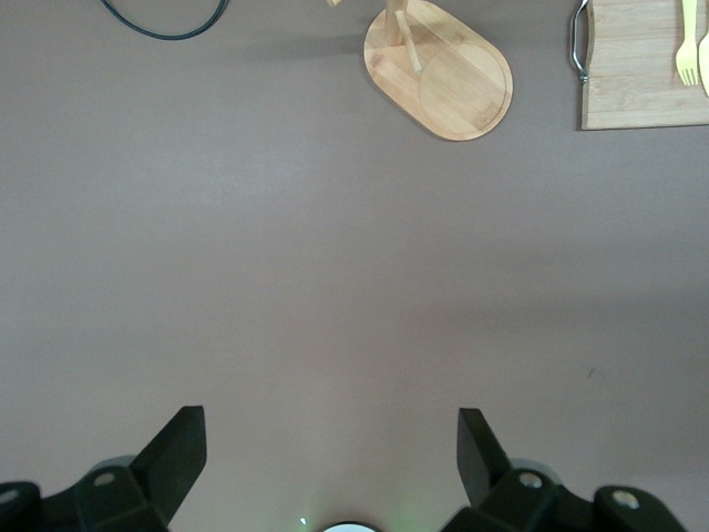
i need the depth for pixel (297, 82)
Give it in centimetres. Roughly is fine.
Answer: 60 cm.
is pixel (302, 334) closer than 40 cm to the camera
Return a boolean.
Answer: False
Along the viewing direction, how far away is pixel (268, 55) (centimetres)? Roughly is fine.
Answer: 60 cm.
Less than 100 cm from the camera: is that where pixel (473, 171) is? Return a boolean.
Answer: True
Calculate the distance from pixel (297, 82) to pixel (495, 450). Give it in centimetres. Roughly is fine.
Answer: 59 cm.
How far back from the lens is pixel (63, 222) (centimetres)? Roughly is fine.
Answer: 65 cm.
